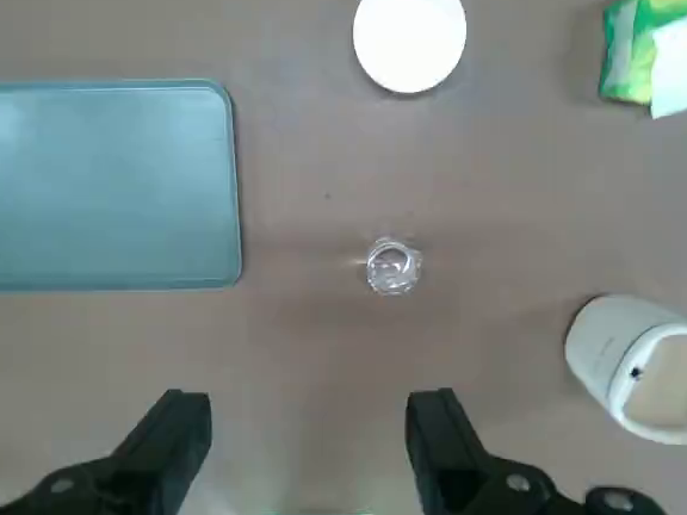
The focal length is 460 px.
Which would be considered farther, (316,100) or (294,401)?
(294,401)

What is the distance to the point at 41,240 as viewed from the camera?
57.3cm

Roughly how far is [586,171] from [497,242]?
0.14 metres

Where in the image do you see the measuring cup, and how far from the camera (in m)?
(391, 268), 0.588 m

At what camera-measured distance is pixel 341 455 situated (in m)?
0.66

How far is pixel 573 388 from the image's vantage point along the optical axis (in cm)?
63.7

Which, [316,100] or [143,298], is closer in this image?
[316,100]

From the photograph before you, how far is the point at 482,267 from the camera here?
593mm

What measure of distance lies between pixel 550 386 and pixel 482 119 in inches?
14.73

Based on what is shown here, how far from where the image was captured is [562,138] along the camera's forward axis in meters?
0.56

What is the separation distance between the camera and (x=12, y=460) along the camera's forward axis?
2.142 ft

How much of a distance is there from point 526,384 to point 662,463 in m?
0.25

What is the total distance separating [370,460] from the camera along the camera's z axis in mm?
661

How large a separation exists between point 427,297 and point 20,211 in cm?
52.2

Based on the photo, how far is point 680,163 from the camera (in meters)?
0.56

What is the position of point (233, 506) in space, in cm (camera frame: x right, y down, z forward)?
(-16.2, 36.7, 67.7)

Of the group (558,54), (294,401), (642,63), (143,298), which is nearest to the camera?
(642,63)

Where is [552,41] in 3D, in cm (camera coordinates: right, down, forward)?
(24.2, -25.0, 52.8)
